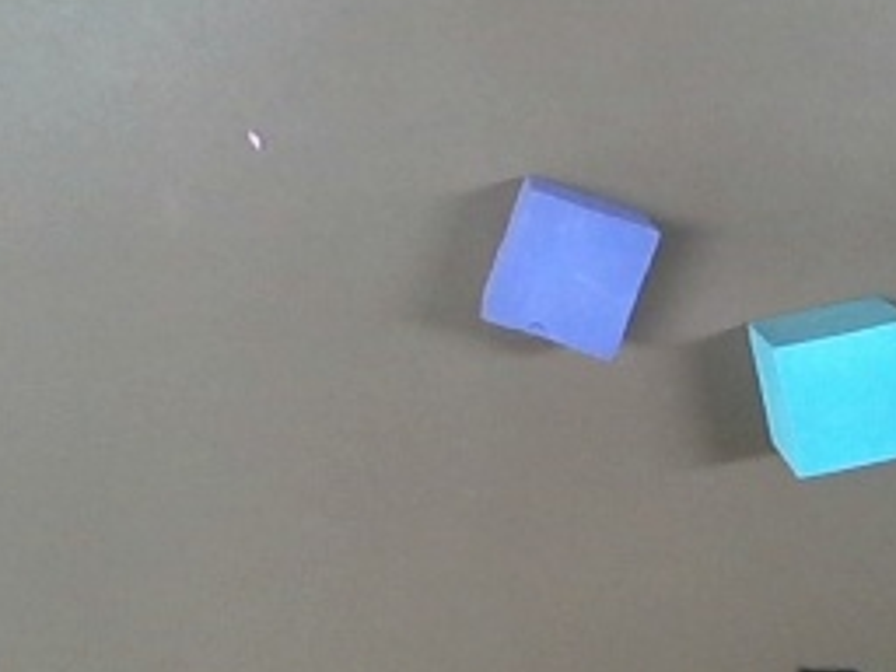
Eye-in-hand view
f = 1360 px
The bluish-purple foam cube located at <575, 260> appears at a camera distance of 57cm.
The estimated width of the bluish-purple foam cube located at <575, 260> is 6cm.
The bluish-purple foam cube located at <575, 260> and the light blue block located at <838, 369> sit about 12cm from each other.
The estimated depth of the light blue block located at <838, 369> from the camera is 58cm.
